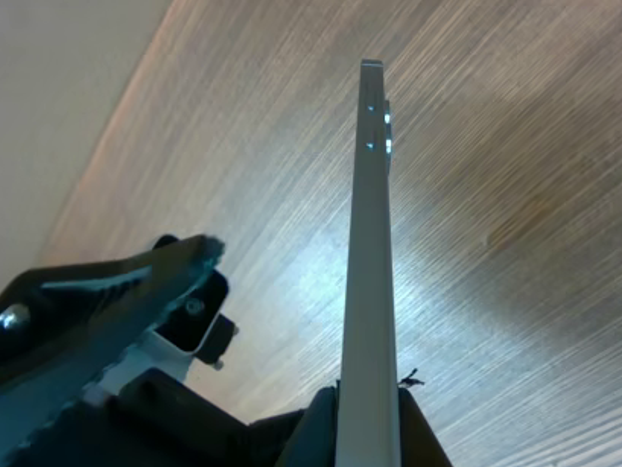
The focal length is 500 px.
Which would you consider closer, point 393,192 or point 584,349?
point 584,349

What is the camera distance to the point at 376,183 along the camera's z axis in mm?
121

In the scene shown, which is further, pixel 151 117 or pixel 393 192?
pixel 151 117

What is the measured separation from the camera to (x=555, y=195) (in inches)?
11.82

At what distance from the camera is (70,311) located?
0.512 ft

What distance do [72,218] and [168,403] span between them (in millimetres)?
560

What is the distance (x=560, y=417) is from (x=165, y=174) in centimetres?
44.0

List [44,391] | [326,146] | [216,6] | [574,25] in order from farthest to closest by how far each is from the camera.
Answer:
[216,6] > [326,146] > [574,25] > [44,391]

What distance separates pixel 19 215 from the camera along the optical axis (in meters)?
0.652

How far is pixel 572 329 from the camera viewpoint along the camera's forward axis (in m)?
0.303

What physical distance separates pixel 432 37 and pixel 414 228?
0.454 ft

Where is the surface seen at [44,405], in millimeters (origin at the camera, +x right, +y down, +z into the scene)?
(-62, 40, 123)

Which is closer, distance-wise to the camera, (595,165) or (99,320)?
(99,320)

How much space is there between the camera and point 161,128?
543mm

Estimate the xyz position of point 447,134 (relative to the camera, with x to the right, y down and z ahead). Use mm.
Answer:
(98, -70, 341)

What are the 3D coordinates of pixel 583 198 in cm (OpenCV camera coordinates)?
(17.0, -2.2, 29.0)

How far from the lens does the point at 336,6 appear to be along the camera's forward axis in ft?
1.273

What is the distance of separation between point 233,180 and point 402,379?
0.792ft

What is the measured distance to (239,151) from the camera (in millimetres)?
473

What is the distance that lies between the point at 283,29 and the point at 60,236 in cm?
45.6

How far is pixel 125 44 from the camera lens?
0.525 m

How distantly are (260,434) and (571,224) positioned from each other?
22.6 centimetres

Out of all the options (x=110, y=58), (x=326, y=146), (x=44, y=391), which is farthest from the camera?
(x=110, y=58)
